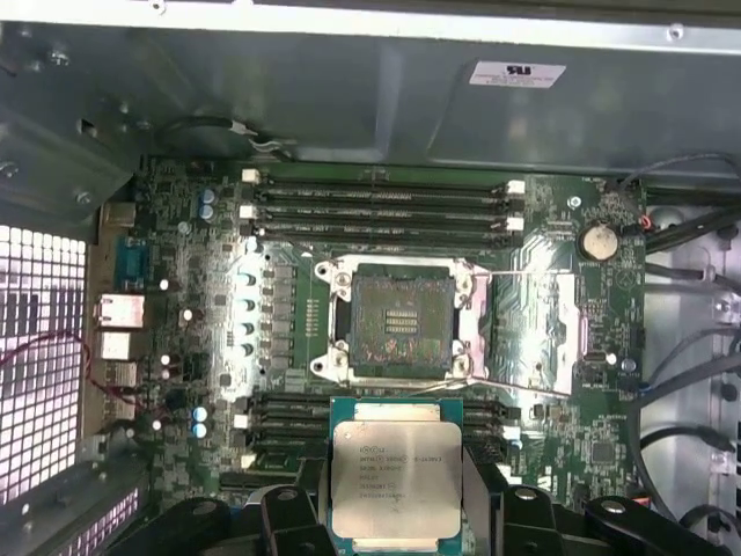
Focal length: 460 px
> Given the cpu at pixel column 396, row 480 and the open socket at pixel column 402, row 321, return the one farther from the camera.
The open socket.
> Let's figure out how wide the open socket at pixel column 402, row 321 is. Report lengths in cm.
About 8.5 cm.
